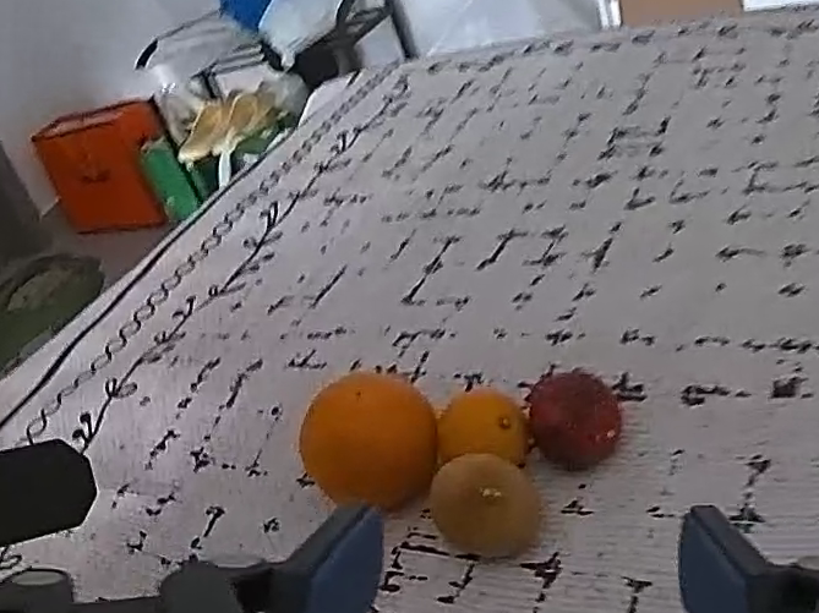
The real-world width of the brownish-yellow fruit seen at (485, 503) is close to 1.1 inches.
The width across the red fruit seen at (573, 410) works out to 1.0 inches.
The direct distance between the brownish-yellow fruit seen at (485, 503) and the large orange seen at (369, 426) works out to 1.6 inches.
